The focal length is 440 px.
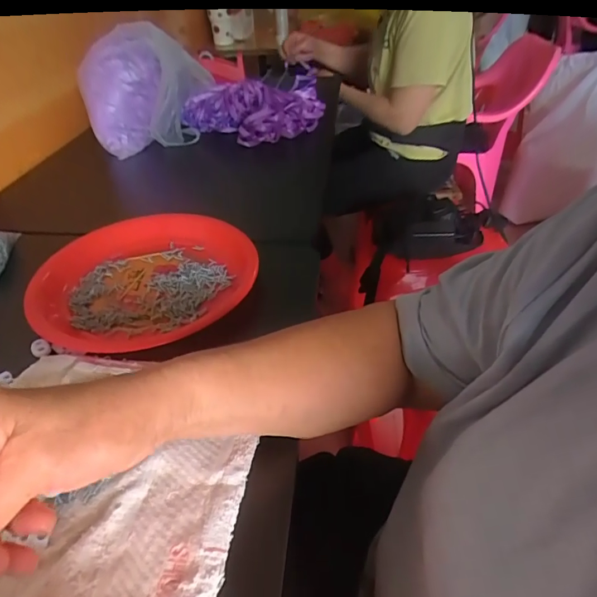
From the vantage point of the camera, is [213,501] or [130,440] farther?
[213,501]

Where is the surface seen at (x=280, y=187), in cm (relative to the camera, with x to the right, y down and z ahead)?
(-4.3, -26.2, 102.7)

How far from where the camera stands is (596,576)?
173 millimetres

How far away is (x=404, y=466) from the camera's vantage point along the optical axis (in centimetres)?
52.8

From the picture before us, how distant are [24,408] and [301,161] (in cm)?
83.2

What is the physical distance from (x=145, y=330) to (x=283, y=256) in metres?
0.16

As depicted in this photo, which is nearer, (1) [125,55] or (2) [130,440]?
(2) [130,440]

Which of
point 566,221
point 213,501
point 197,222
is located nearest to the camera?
point 566,221

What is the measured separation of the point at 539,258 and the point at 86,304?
1.353 feet

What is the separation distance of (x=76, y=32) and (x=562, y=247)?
2.232 feet

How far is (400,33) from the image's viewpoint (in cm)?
107.6

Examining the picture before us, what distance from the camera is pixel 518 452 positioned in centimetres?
22.9

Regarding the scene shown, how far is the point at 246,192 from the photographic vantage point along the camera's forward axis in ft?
3.27

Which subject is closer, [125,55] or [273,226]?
[125,55]

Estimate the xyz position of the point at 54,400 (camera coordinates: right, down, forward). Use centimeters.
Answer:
(-11.6, 4.9, 20.8)

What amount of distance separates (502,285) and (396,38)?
1.05 metres

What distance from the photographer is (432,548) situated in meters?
0.26

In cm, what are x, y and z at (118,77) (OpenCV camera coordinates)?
(-28.5, -34.9, 69.0)

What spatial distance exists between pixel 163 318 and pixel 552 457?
342 millimetres

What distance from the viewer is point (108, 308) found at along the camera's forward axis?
1.461ft

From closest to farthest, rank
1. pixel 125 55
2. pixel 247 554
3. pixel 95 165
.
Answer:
1. pixel 247 554
2. pixel 125 55
3. pixel 95 165

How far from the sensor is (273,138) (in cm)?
79.4

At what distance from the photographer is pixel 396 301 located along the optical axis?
0.38 meters
